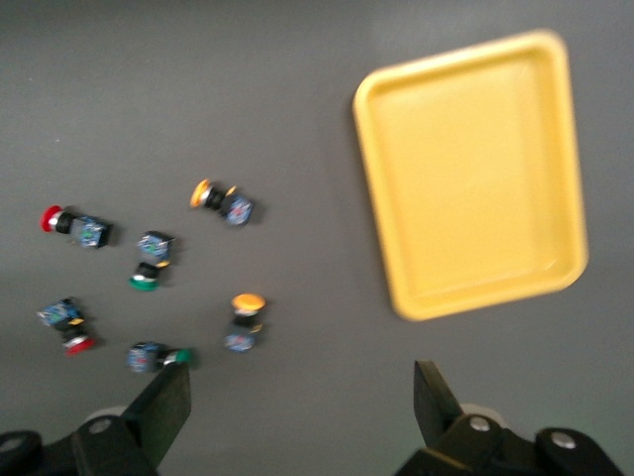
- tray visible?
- yes
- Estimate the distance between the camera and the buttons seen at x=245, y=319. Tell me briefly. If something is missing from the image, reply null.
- Around 54.1 cm.
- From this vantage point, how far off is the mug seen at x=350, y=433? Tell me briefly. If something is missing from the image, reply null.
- null
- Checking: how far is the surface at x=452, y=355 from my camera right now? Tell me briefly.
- Depth: 58.1 cm.
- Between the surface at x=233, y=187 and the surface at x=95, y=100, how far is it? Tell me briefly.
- About 21.5 cm, straight-line.
